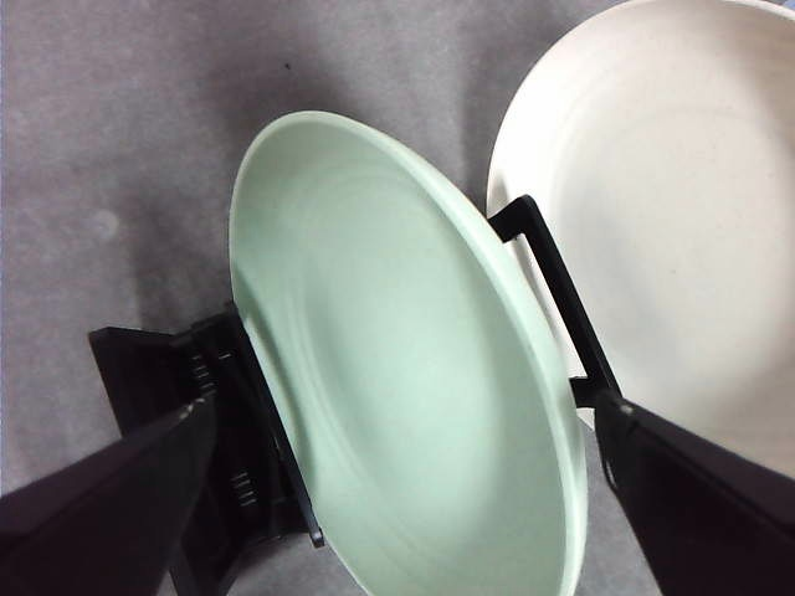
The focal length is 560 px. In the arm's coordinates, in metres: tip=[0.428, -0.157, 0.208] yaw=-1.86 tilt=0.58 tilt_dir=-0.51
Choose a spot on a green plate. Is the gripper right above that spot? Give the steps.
Green plate: pixel (395, 323)
Going straight down, the gripper lands at: (368, 426)
Offset right in the image ≈ 0.006 m
Offset up in the image ≈ 0.039 m
Image right, in the arm's axes = (cos(yaw), sin(yaw)) = (cos(-1.86), sin(-1.86)) = (-0.285, -0.958)
Image up, in the arm's axes = (-sin(yaw), cos(yaw)) = (0.958, -0.285)
Move = offset right × image right + offset up × image up = 0.006 × (-0.285, -0.958) + 0.039 × (0.958, -0.285) = (0.036, -0.017) m
New position = tip + move = (0.428, -0.157) + (0.036, -0.017) = (0.464, -0.174) m
Length of the move = √(0.036² + (-0.017)²) = 0.040 m
Lined up (within 0.02 m)? 0.040 ≥ 0.02, so no
